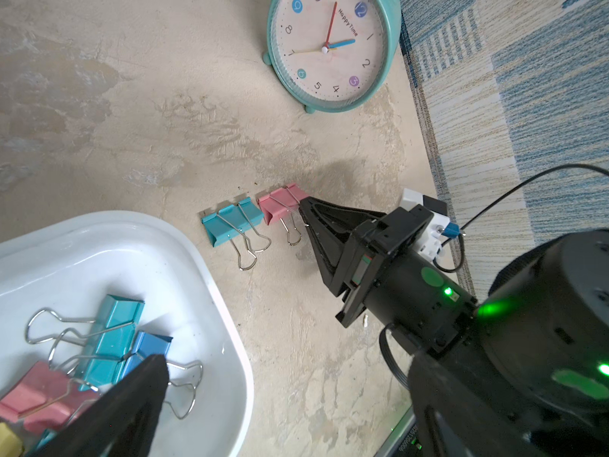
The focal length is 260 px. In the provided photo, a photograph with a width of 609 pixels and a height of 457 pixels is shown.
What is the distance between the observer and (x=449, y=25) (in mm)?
429

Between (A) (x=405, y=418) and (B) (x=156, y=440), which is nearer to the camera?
(B) (x=156, y=440)

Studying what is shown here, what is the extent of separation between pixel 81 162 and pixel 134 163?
1.25 inches

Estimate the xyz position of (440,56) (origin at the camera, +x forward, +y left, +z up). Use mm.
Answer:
(453, -237, 282)

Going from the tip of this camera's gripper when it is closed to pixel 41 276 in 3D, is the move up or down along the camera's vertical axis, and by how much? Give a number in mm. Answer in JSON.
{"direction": "up", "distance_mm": 19}

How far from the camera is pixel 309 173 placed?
0.295m

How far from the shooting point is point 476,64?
42.6cm

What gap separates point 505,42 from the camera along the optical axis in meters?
0.395

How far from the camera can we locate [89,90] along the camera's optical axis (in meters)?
0.176

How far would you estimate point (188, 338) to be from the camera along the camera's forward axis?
201mm

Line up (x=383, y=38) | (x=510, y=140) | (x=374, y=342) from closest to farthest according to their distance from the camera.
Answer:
(x=383, y=38)
(x=374, y=342)
(x=510, y=140)

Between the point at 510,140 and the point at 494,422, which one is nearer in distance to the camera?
the point at 494,422

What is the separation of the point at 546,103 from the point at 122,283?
572 mm

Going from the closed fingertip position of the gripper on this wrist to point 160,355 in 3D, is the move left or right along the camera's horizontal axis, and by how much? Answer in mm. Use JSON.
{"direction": "left", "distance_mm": 46}

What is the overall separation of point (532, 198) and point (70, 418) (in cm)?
60.8

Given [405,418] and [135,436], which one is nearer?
[135,436]

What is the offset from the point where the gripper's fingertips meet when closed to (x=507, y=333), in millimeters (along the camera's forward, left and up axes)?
(46, -112, -4)

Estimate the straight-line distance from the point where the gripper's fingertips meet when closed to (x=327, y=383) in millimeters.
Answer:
223

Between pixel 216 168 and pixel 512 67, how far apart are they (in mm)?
469

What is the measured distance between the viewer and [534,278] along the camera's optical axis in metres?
0.134

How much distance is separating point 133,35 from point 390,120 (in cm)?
34.3

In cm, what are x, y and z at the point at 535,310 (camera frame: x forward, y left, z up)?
(12.9, -11.0, -3.6)

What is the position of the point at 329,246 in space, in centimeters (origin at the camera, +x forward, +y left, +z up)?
(23.3, -2.2, -1.5)

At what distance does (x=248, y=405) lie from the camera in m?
0.164

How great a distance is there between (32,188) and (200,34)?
0.182m

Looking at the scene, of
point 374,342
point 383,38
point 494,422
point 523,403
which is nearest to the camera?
point 494,422

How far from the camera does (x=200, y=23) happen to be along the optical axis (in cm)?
23.0
